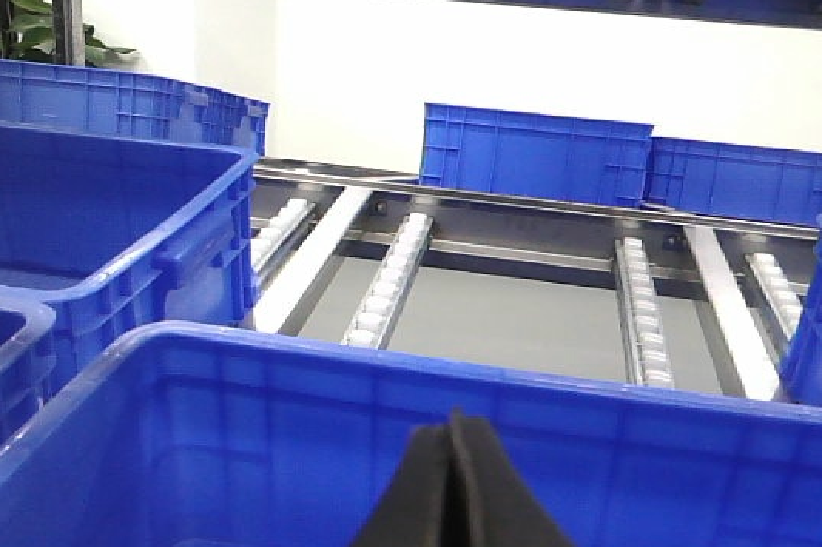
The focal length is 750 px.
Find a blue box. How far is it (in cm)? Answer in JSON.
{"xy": [552, 157], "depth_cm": 126.8}
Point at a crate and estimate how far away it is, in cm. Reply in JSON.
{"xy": [121, 231], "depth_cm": 75.8}
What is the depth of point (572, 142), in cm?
125.8
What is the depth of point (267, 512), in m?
0.475
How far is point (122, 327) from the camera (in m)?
0.509
